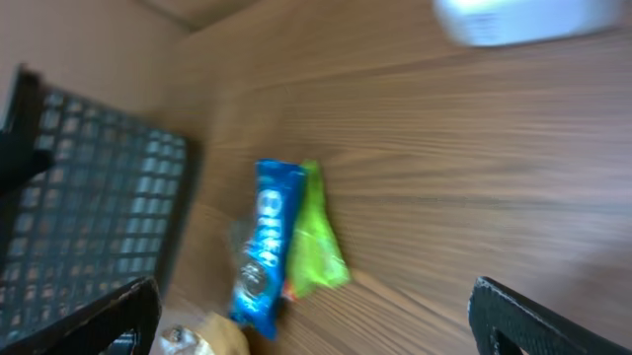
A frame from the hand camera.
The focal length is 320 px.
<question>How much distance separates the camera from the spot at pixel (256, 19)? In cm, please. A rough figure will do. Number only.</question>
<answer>56</answer>
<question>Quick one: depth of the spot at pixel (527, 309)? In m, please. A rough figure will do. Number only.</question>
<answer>0.07</answer>
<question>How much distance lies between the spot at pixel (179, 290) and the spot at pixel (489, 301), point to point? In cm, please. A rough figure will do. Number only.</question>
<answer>59</answer>
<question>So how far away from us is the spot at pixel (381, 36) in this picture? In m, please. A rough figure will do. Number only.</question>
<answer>0.35</answer>
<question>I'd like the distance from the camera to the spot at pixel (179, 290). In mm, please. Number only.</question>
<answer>572</answer>
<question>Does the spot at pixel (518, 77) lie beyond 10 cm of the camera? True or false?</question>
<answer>true</answer>
